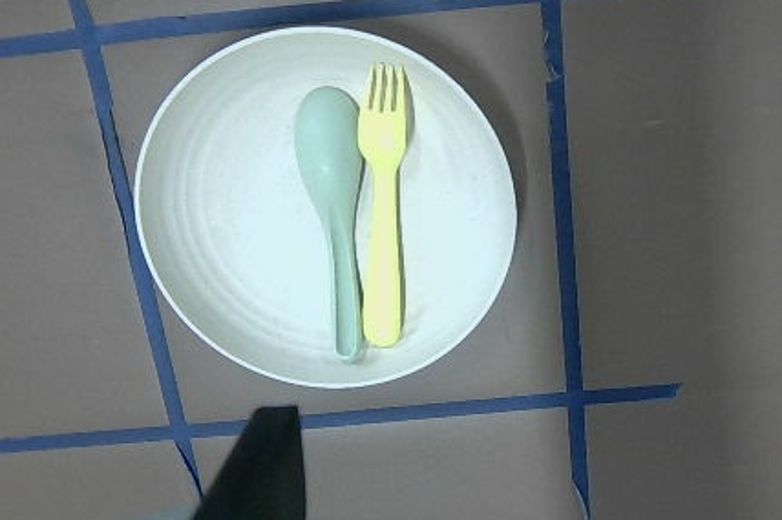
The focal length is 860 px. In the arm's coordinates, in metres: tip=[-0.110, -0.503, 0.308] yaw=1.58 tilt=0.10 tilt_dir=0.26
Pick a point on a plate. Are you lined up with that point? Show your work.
Plate: at (234, 221)
Where the gripper would land: (515, 118)
Gap right in the picture: about -0.154 m
Gap up in the picture: about -0.053 m
Picture right, in the arm's axes = (cos(yaw), sin(yaw)) = (cos(1.58), sin(1.58)) = (-0.009, 1.000)
Picture up, in the arm's axes = (-sin(yaw), cos(yaw)) = (-1.000, -0.009)
Move = gap right * picture right + gap up * picture up = -0.154 * (-0.009, 1.000) + (-0.053) * (-1.000, -0.009) = (0.054, -0.154) m
Goal = tip + move = (-0.110, -0.503) + (0.054, -0.154) = (-0.056, -0.657) m
Length of the move = sqrt(0.054^2 + (-0.154)^2) = 0.163 m
Lined up (within 0.02 m)? 0.163 >= 0.02, so no
